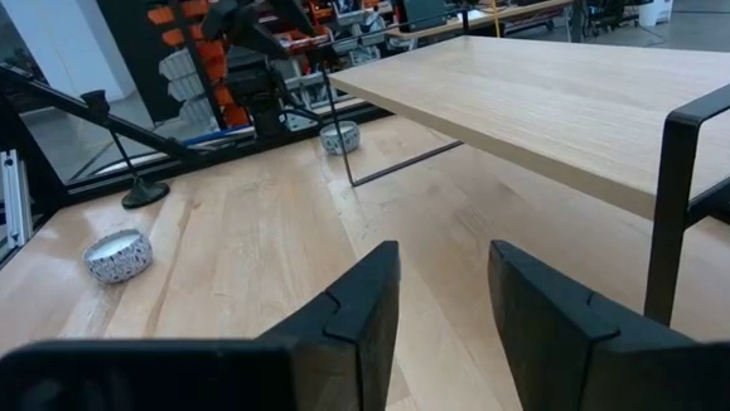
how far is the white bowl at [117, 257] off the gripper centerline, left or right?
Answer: 30.8 centimeters to the left
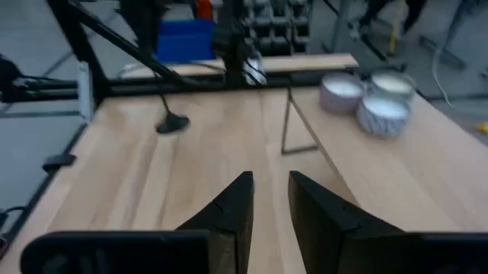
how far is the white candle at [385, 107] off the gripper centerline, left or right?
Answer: 16.9 centimeters to the right
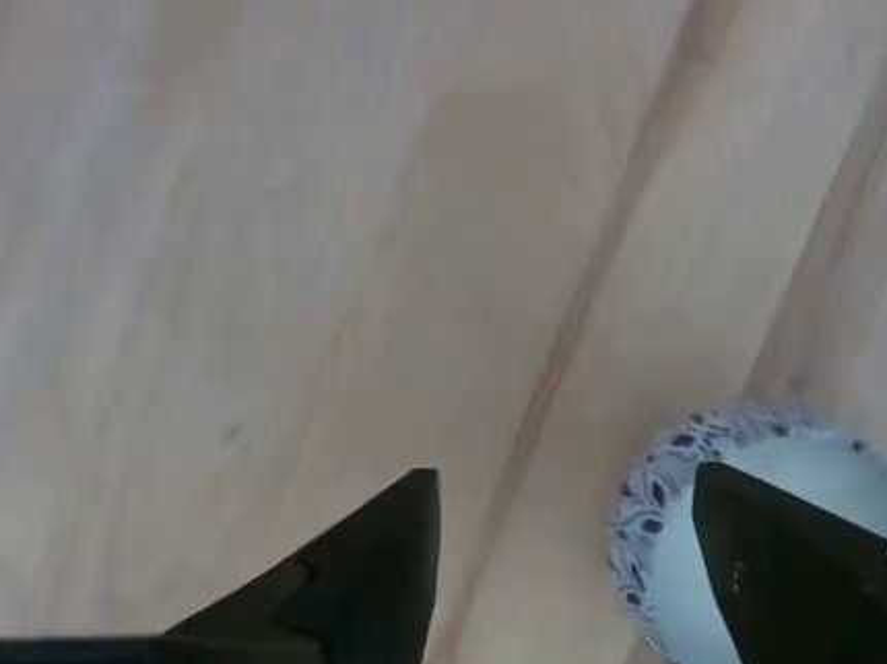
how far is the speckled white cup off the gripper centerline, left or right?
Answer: 4.4 centimeters to the right
